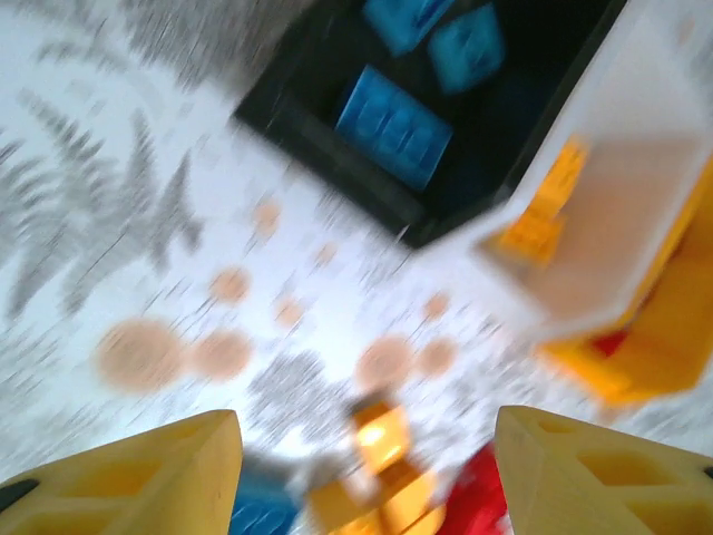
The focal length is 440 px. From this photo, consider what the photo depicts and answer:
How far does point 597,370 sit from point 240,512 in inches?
10.54

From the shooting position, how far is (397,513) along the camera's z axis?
0.275 metres

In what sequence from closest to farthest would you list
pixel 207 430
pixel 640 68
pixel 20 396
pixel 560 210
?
pixel 207 430
pixel 20 396
pixel 640 68
pixel 560 210

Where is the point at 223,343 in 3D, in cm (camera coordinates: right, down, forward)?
(-7.6, 4.2, 24.1)

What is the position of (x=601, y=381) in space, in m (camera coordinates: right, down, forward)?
(0.187, 0.088, 0.335)

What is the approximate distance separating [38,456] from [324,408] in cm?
15.0

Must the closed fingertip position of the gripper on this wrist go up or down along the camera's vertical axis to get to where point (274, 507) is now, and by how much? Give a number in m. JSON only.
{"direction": "down", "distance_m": 0.103}

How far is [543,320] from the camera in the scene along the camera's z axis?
0.930ft

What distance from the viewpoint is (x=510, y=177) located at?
209 millimetres

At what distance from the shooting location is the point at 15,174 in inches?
7.41

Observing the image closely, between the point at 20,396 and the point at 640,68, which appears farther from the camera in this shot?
the point at 640,68

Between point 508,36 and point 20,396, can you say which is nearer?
point 20,396

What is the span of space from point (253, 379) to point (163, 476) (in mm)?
192

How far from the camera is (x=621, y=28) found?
8.71 inches

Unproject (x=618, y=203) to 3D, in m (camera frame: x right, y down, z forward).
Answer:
(0.178, -0.045, 0.297)

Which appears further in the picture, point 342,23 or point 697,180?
point 697,180

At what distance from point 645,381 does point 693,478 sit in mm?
335

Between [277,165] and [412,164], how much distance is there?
75 millimetres

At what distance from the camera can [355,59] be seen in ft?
0.767

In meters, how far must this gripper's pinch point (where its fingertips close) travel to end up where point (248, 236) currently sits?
0.164

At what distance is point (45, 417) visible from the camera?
20.9 cm

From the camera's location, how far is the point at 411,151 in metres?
0.242

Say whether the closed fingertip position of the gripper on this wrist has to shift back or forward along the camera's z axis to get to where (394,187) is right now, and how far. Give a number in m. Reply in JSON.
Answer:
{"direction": "forward", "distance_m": 0.126}

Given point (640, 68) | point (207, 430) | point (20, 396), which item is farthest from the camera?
point (640, 68)

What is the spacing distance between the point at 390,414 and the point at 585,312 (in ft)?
0.459

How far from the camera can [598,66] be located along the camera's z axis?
220 millimetres

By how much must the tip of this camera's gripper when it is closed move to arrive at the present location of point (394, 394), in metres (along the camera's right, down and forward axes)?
(0.022, 0.052, 0.203)
